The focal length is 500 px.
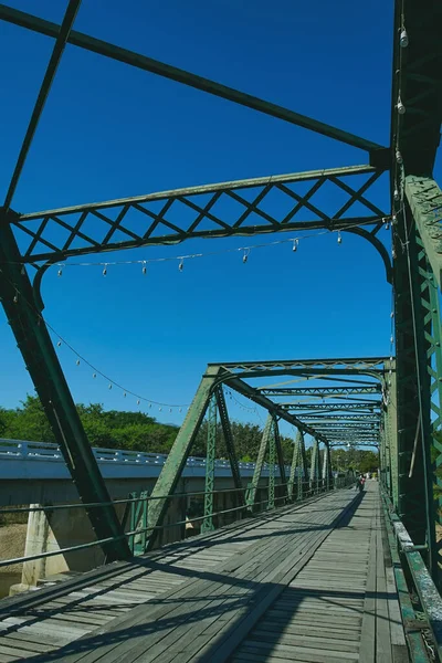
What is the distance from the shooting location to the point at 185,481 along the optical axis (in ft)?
94.0

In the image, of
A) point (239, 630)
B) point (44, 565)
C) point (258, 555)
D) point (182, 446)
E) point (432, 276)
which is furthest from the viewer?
point (44, 565)

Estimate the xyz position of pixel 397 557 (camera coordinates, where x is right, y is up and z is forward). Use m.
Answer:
(2.53, -3.25, 7.16)

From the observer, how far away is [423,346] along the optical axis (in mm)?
4770

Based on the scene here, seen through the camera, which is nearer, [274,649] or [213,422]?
[274,649]

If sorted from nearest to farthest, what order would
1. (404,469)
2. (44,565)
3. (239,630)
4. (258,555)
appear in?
(239,630), (404,469), (258,555), (44,565)

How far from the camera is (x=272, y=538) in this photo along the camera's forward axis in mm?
11602

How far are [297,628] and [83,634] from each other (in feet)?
6.80

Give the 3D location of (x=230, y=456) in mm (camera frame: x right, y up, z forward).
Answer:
(289, -3859, 15328)

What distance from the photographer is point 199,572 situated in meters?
7.48

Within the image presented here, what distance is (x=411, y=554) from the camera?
159 inches

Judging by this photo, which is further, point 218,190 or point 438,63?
point 218,190

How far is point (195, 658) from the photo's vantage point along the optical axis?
410 cm

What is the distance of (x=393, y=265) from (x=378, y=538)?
27.8ft

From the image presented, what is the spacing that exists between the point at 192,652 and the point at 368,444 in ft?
151

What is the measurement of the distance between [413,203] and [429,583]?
281 cm

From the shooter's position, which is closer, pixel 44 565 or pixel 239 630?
pixel 239 630

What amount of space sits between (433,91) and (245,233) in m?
3.27

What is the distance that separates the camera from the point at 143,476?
80.3 feet

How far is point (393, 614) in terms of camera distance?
209 inches

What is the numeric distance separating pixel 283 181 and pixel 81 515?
2241 centimetres

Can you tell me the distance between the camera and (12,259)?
7816 millimetres

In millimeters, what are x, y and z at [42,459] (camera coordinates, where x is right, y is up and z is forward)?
(-6264, -4480, 17484)
